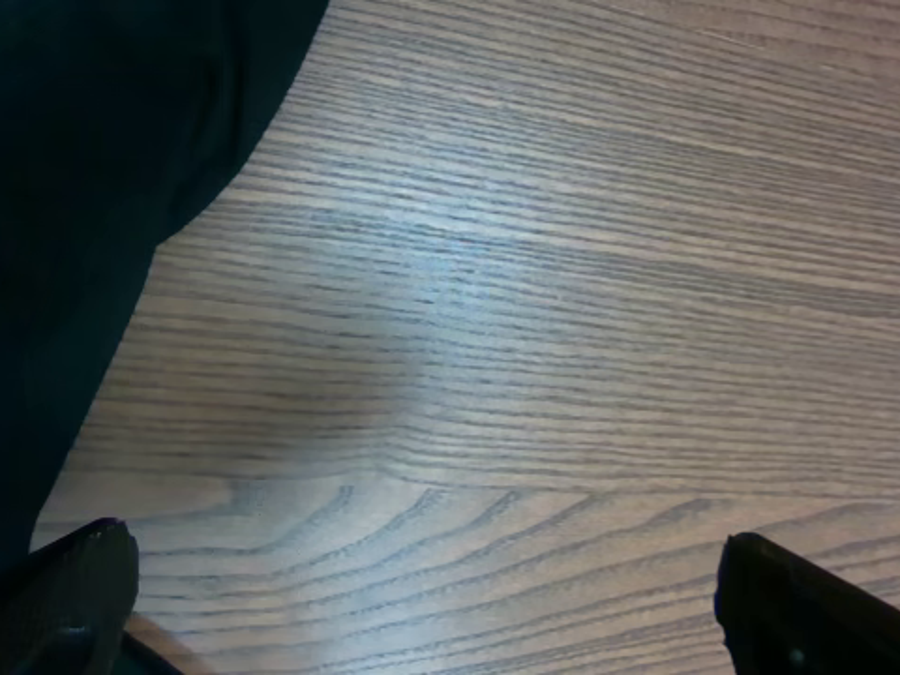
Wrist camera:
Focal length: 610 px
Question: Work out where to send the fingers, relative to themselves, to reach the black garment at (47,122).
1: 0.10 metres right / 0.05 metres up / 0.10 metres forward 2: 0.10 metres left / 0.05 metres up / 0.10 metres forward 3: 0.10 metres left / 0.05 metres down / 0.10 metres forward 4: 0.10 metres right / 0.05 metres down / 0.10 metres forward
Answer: 2

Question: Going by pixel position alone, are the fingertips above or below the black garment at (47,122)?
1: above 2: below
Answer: 2

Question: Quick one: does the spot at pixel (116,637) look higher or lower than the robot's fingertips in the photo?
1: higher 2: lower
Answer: 2

